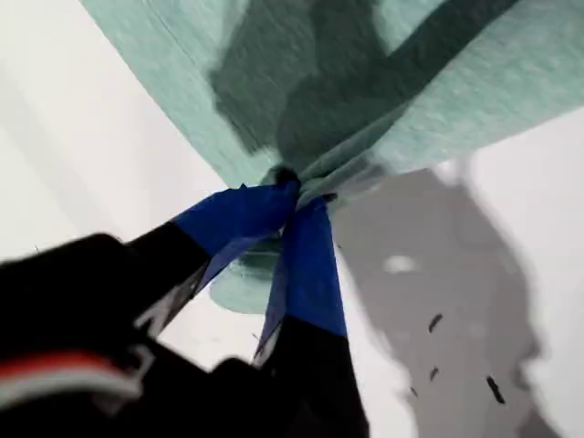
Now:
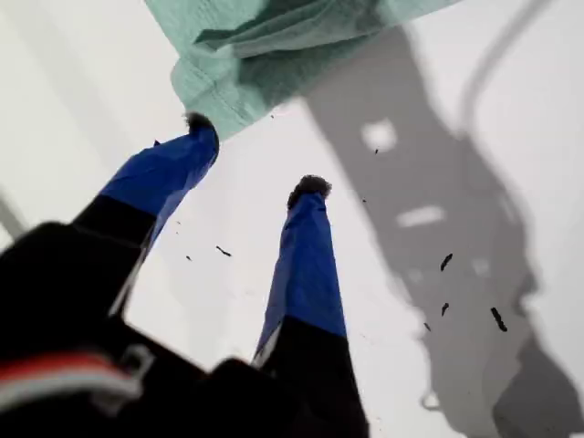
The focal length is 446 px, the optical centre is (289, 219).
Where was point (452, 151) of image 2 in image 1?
[442, 199]
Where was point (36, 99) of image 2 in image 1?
out of view
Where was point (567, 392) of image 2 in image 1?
out of view
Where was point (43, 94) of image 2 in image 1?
out of view
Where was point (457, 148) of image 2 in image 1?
[448, 195]
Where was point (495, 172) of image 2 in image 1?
[494, 224]
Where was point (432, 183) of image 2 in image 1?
[418, 233]
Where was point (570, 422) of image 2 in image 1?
out of view
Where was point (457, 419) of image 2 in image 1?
out of view
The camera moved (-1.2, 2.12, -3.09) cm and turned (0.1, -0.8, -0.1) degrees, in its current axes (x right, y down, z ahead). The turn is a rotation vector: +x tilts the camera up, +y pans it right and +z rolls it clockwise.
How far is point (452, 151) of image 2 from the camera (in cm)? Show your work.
In image 1: (442, 199)
Lens distortion: small
With the camera's turn undone = (442, 199) rotated by (-0.1, 0.8, 0.1) degrees = (449, 200)
Parallax in y = 200 - 151 = 49 px
Pixels from centre = 200 - 219 = -19 px
Depth = (focal length * move down - pixels from centre * move ahead) / parallax = (446 * 2.12 - (-19) * (-3.09)) / 49 = (945.52 - 58.71) / 49 = 886.81 / 49 = 18.1 cm
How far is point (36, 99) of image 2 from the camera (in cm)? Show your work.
In image 1: out of view, so can't triangulate
Estimated depth: about 26.3 cm
